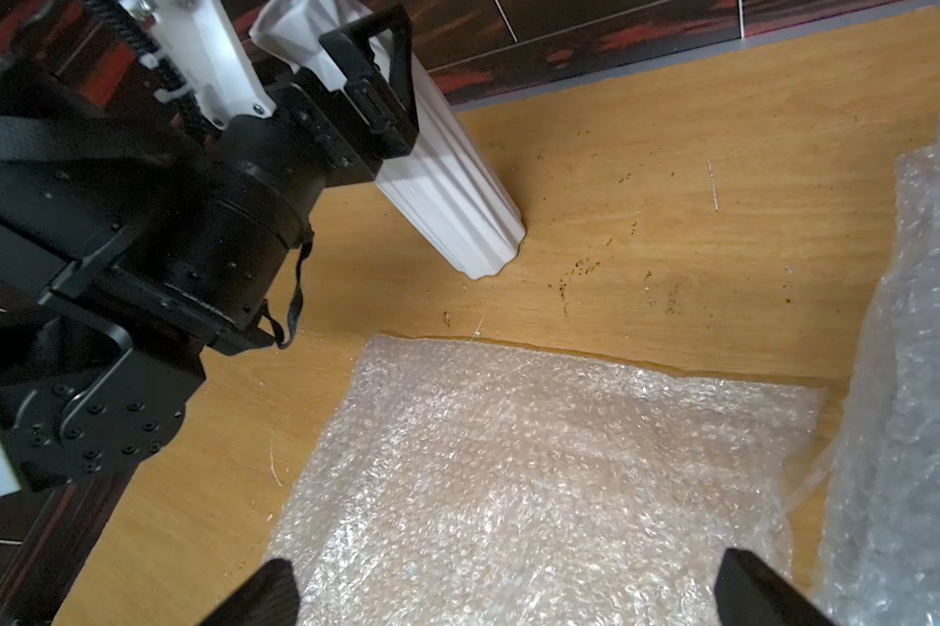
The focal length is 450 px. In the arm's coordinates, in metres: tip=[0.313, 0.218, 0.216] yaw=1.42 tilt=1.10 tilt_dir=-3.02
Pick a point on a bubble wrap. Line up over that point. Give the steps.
Bubble wrap: at (524, 498)
Going straight down, the gripper lands at: (673, 617)
Error right in the picture: about -0.087 m
Error up in the picture: about 0.067 m
Picture right, in the arm's axes = (cos(yaw), sin(yaw)) = (cos(1.42), sin(1.42)) = (0.150, 0.989)
Picture up, in the arm's axes = (-sin(yaw), cos(yaw)) = (-0.989, 0.150)
Move = error right * picture right + error up * picture up = -0.087 * (0.150, 0.989) + 0.067 * (-0.989, 0.150) = (-0.079, -0.076) m
Goal = tip + move = (0.313, 0.218) + (-0.079, -0.076) = (0.234, 0.142) m
Distance to move = sqrt((-0.079)^2 + (-0.076)^2) = 0.110 m
Already lined up (within 0.02 m)? 0.110 >= 0.02, so no
